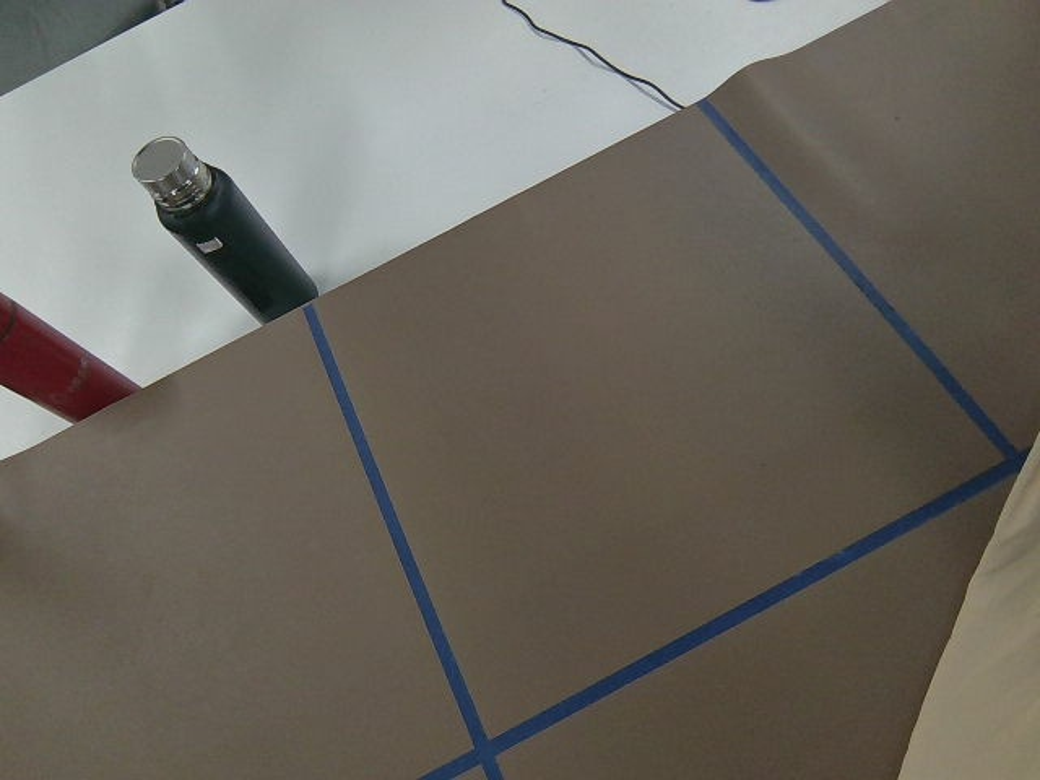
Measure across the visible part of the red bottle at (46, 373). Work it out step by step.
Actual size ≈ 5.9 cm
Endpoints: (30, 399), (70, 340)
Apparent size = √((70 − 30)² + (399 − 340)²) = 71 px
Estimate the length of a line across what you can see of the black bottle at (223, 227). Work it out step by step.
Actual size ≈ 6.9 cm
Endpoints: (195, 256), (250, 201)
Apparent size = √((250 − 195)² + (256 − 201)²) = 78 px
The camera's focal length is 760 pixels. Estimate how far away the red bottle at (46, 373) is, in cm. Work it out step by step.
Distance = focal length × actual size / apparent size = 760 × 5.9 / 71 = 63.2 cm
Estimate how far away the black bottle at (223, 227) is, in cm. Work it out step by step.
Distance = focal length × actual size / apparent size = 760 × 6.9 / 78 = 67.2 cm
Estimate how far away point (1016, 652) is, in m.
0.453
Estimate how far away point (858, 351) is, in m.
0.555
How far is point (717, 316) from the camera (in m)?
0.590
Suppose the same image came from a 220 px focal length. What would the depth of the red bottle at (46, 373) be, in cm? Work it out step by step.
Distance = focal length × actual size / apparent size = 220 × 5.9 / 71 = 18.3 cm
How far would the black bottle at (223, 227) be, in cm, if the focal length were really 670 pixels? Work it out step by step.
Distance = focal length × actual size / apparent size = 670 × 6.9 / 78 = 59.3 cm
